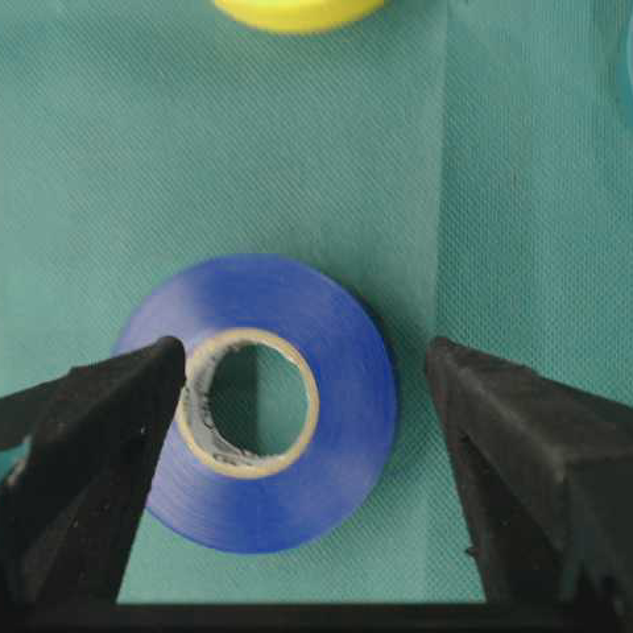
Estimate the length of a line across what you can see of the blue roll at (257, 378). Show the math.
Physical span ≈ 7.0 cm
Edges: (232, 256), (292, 547)
Apparent span = √((292 − 232)² + (547 − 256)²) = 297 px
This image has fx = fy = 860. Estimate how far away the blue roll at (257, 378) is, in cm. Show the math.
Distance = focal length × physical span / apparent span = 860 × 7.0 / 297 = 20.3 cm
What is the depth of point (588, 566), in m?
0.09
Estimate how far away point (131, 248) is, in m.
0.23
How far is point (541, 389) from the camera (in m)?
0.12
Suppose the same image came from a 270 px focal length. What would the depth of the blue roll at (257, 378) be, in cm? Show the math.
Distance = focal length × physical span / apparent span = 270 × 7.0 / 297 = 6.4 cm
